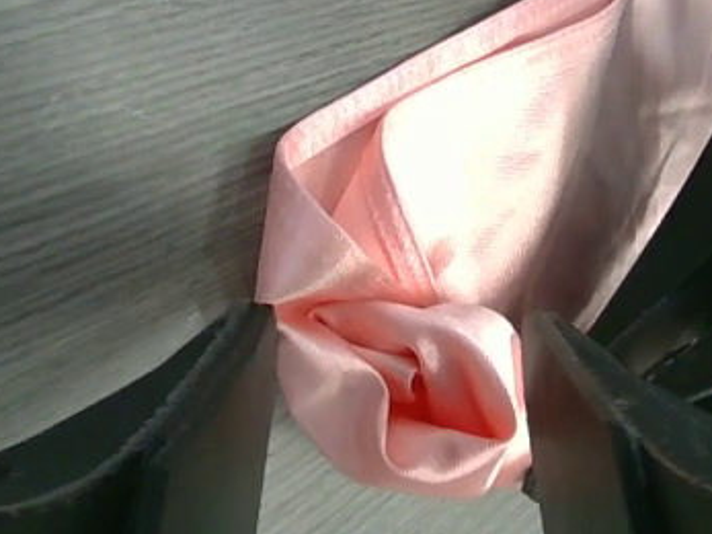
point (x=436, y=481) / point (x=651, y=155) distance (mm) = 145
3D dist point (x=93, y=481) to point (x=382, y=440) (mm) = 105
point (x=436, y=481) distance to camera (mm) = 177
